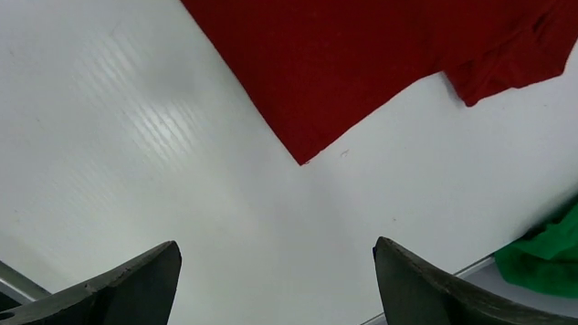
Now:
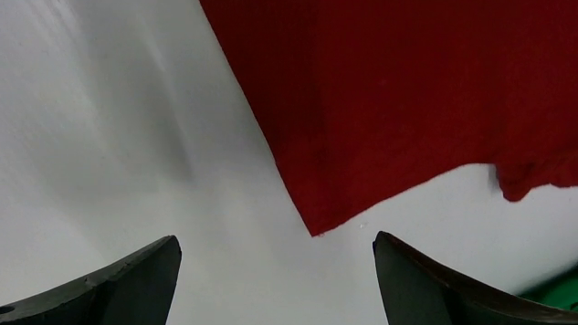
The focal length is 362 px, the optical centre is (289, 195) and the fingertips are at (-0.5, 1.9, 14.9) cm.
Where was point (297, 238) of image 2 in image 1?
[286, 167]
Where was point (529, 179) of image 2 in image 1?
[474, 78]
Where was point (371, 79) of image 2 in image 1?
[305, 13]
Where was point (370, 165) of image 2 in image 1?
[329, 90]
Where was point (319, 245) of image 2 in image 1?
[307, 171]
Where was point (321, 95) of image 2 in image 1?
[269, 34]
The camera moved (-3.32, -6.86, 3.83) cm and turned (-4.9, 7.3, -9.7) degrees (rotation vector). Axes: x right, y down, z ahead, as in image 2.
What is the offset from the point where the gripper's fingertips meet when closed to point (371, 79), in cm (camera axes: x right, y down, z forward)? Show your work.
Same point in image 1: (305, 13)
Lens distortion: small
Without the rotation = (305, 13) rotated by (4.9, -7.3, 9.7) degrees = (293, -25)
Parallax in y = -25 - 79 = -104 px
Pixels from centre = -25 - 195 = -220 px
Depth = (focal length · move down - pixels from centre · move ahead) / parallax = (362 · (-6.86) - (-220) · 3.83) / (-104) = (-2483.32 - (-842.6)) / (-104) = -1640.72 / (-104) = 15.8 cm
Right of the camera = (x - centre x) · depth / focal length = (371 - 289) · 15.8 / 362 = 3.6 cm
Down from the camera = (y - centre y) · depth / focal length = (79 - 195) · 15.8 / 362 = -5.1 cm
From the fingertips = (right, down, depth) - fingertips = (3.6, -5.1, 15.8) - (-0.5, 1.9, 14.9) = (4.1, -7.0, 0.9) cm
Between the fingers? no
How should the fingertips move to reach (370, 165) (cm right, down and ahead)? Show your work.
Same point in image 1: (329, 90)
Lens distortion: small
Without the rotation = (329, 90) rotated by (4.9, -7.3, 9.7) degrees = (303, 61)
Parallax in y = 61 - 165 = -104 px
Pixels from centre = 61 - 195 = -134 px
Depth = (focal length · move down - pixels from centre · move ahead) / parallax = (362 · (-6.86) - (-134) · 3.83) / (-104) = (-2483.32 - (-513.22)) / (-104) = -1970.1 / (-104) = 18.9 cm
Right of the camera = (x - centre x) · depth / focal length = (370 - 289) · 18.9 / 362 = 4.2 cm
Down from the camera = (y - centre y) · depth / focal length = (165 - 195) · 18.9 / 362 = -1.6 cm
From the fingertips = (right, down, depth) - fingertips = (4.2, -1.6, 18.9) - (-0.5, 1.9, 14.9) = (4.7, -3.5, 4.0) cm
Between the fingers? no
